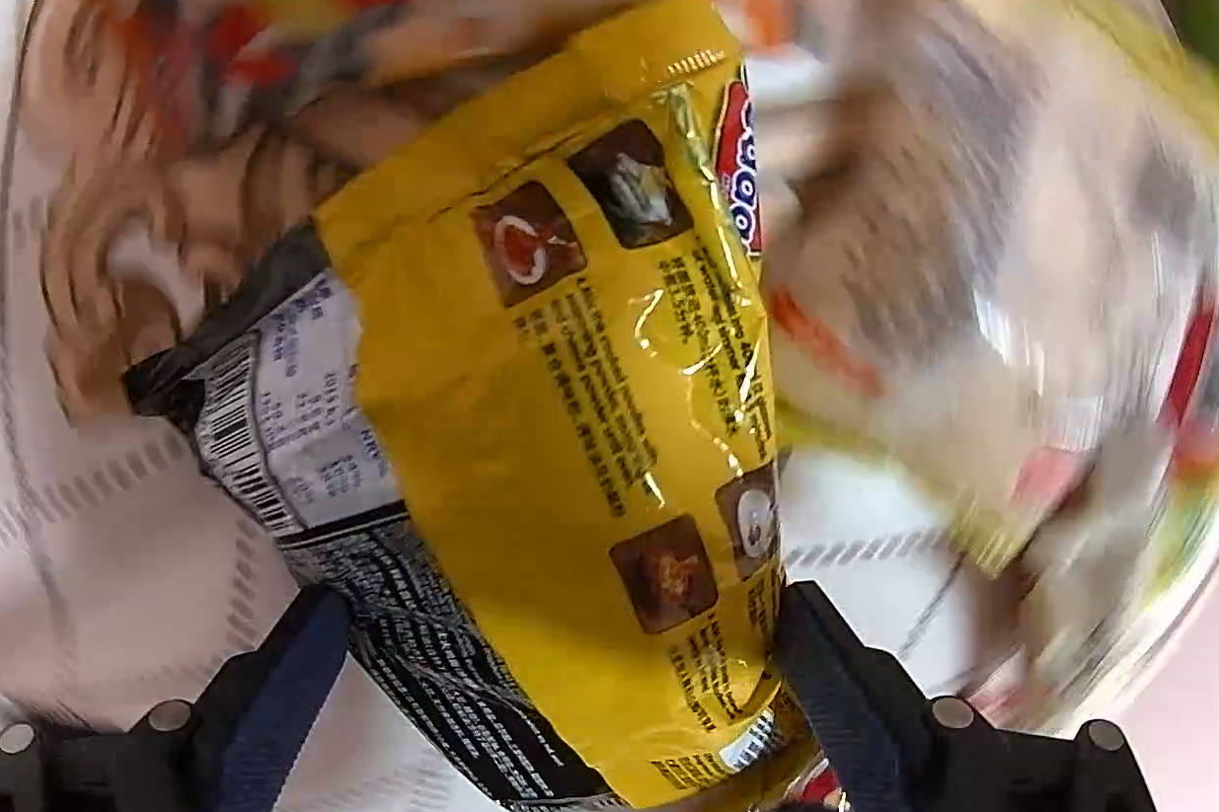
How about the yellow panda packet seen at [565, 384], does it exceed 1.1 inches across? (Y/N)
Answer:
Y
